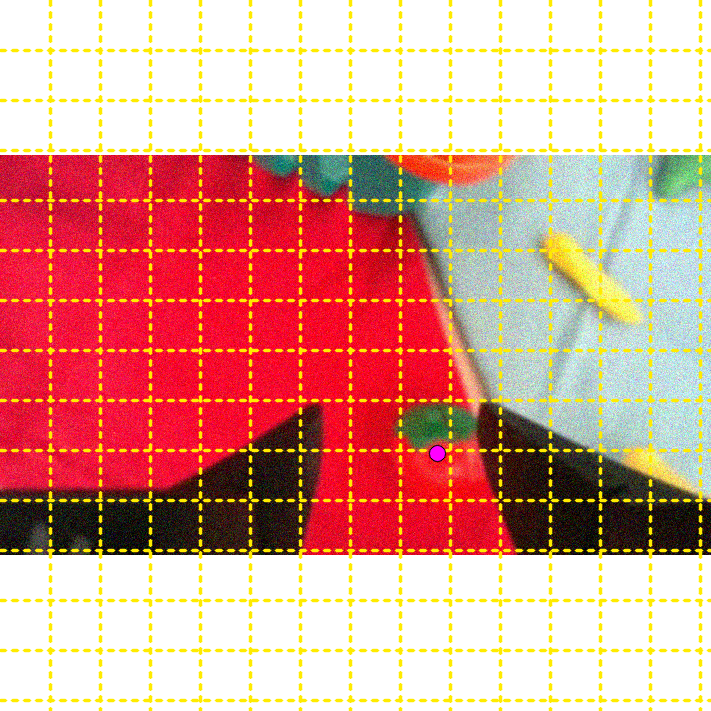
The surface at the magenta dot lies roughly 2.1 in from the fingertips.
